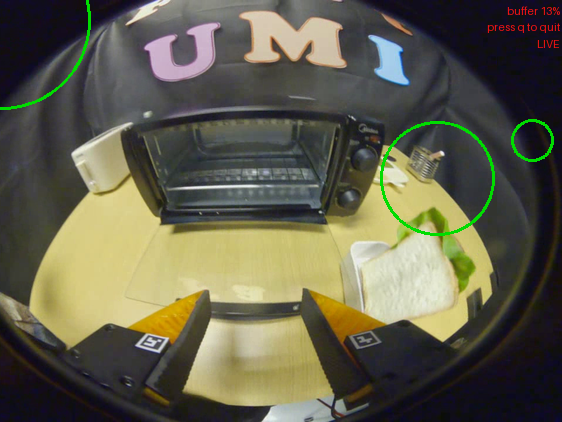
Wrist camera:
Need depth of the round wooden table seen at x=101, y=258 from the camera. 22.4 cm.
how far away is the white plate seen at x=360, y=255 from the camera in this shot 26.0 cm.
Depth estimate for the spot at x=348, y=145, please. 21.6 cm.
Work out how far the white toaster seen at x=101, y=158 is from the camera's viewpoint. 29.8 cm.
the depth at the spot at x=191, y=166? 36.3 cm.
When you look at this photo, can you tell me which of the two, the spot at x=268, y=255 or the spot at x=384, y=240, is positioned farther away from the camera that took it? The spot at x=384, y=240.
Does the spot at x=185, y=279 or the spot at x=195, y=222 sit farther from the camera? The spot at x=195, y=222.
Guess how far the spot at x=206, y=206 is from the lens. 29.9 cm.
